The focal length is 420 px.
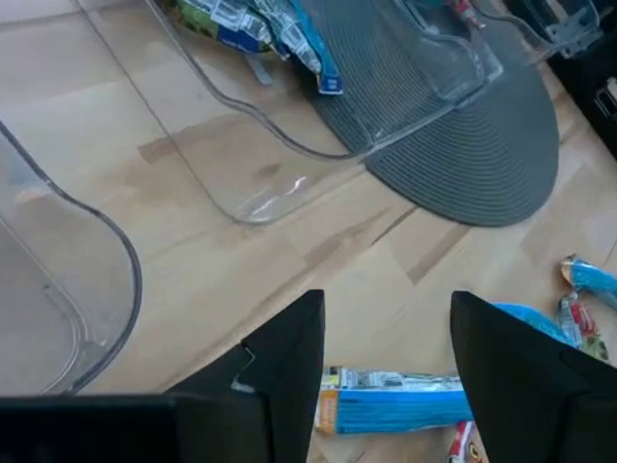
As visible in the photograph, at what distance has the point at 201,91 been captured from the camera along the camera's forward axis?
286mm

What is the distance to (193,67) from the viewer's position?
29.1 centimetres

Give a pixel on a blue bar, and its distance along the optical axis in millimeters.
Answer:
(393,394), 243 millimeters

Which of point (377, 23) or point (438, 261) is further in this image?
point (377, 23)

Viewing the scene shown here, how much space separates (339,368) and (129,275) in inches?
5.00

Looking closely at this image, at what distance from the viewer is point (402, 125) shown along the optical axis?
363mm

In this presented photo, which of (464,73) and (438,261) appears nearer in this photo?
(438,261)

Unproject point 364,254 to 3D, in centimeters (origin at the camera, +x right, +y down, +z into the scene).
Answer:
(4.1, 1.6, 29.6)

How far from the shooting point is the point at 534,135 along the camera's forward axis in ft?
1.510

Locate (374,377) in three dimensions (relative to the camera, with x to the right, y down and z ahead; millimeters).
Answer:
(40, 88, 247)

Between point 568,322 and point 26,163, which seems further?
point 568,322

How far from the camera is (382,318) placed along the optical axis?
28.2cm

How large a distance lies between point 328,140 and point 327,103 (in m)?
0.034

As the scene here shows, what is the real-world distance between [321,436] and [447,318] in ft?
0.432

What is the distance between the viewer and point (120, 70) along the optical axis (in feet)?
0.877

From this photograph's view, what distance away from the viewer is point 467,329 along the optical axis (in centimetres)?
8.8

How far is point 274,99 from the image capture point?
1.022 ft

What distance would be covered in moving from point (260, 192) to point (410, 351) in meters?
0.149
